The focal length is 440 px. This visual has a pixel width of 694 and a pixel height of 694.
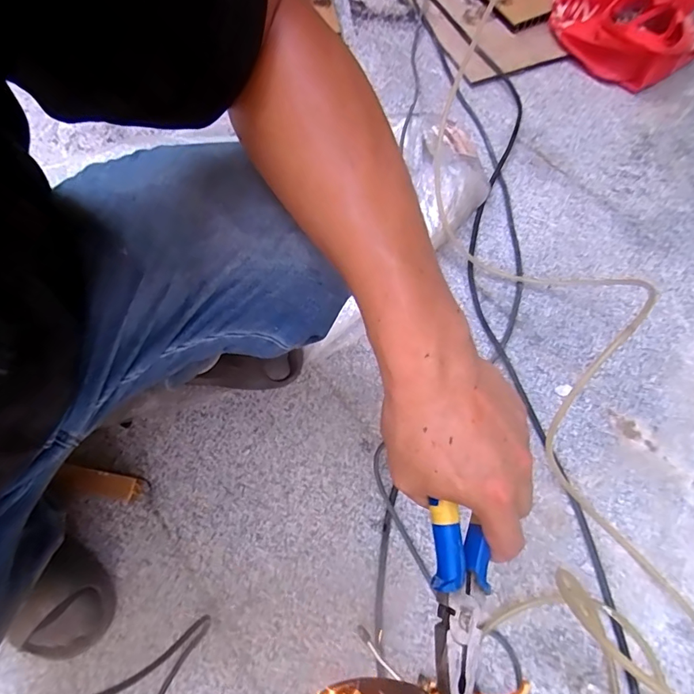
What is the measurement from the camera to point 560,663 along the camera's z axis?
0.530 m

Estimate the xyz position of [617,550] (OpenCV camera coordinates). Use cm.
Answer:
(36.1, 27.1, 56.9)

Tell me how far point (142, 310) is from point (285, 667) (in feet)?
1.551

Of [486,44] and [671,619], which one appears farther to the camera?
[486,44]

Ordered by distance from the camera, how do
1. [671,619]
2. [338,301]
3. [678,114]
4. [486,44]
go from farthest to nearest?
[486,44], [678,114], [671,619], [338,301]

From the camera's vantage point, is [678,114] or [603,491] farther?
[678,114]

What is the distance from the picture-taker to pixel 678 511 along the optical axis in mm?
584

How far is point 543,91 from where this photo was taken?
932 mm

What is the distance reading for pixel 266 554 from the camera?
60.1 cm

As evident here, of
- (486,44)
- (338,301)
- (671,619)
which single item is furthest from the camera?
(486,44)

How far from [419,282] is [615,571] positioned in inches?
21.74

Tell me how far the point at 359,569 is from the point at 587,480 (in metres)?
0.344

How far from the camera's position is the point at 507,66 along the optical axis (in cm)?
98.9

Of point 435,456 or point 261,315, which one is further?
point 261,315

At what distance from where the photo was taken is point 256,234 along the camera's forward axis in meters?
0.322

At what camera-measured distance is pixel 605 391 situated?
2.149 feet

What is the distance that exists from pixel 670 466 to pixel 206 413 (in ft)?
2.254

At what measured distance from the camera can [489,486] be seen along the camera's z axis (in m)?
0.247

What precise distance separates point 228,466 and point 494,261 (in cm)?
55.1

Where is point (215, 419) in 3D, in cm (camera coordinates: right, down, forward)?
(-19.9, 11.0, 67.7)

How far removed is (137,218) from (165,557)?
47.7 cm

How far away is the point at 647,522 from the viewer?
22.88 inches

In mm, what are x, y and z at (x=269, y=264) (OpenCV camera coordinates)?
(-58, -62, 330)
